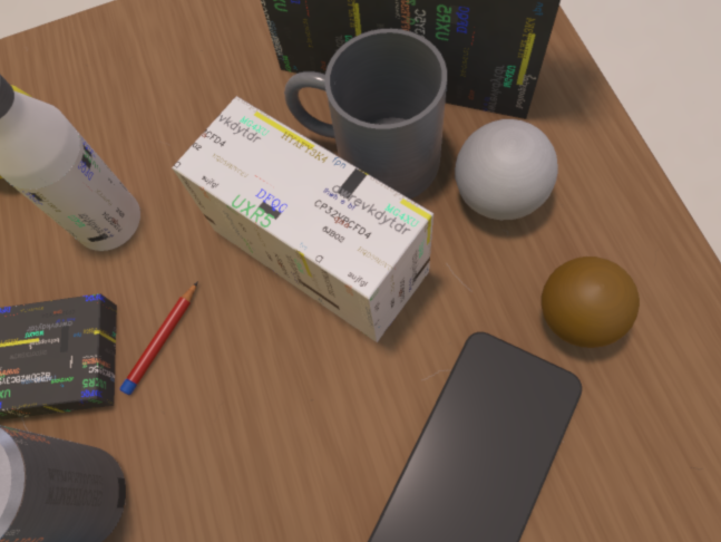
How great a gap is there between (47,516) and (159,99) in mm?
335

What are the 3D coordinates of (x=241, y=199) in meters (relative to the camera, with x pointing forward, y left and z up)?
(0.366, 0.070, 0.042)

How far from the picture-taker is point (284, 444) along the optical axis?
40.0 cm

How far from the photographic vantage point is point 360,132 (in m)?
0.38

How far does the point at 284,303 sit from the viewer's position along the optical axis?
43.6cm

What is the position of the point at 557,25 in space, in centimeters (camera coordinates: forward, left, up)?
(50.7, -15.8, 19.6)

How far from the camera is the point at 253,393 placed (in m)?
0.41

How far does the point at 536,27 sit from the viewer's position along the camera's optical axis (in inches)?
15.44

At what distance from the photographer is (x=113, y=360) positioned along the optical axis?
0.42m

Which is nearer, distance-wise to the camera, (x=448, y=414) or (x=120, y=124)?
(x=448, y=414)

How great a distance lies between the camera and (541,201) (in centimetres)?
40.9

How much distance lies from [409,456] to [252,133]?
0.22m

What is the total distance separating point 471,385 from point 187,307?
203 mm

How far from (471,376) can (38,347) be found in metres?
0.29

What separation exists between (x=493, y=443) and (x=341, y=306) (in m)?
0.13

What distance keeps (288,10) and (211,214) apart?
0.16 m

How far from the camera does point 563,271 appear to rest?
15.04 inches

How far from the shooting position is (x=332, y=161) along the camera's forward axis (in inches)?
14.60

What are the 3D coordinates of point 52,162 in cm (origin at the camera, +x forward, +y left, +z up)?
(36.5, 18.2, 6.4)
